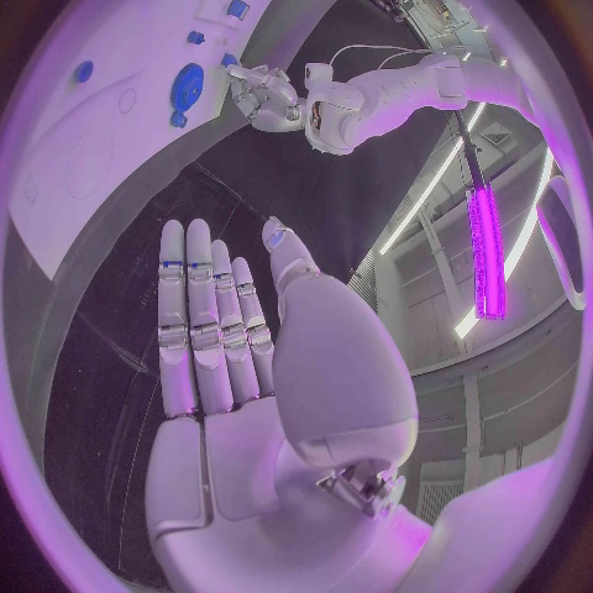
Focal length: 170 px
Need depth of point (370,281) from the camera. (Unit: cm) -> 179.5 centimetres
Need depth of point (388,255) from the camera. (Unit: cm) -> 250.8 centimetres
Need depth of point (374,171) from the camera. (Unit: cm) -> 94.5 centimetres
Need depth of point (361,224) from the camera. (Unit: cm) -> 115.3 centimetres
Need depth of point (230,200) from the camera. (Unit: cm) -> 81.6 centimetres
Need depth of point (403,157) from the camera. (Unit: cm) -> 89.5 centimetres
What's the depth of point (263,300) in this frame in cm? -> 84.0 centimetres
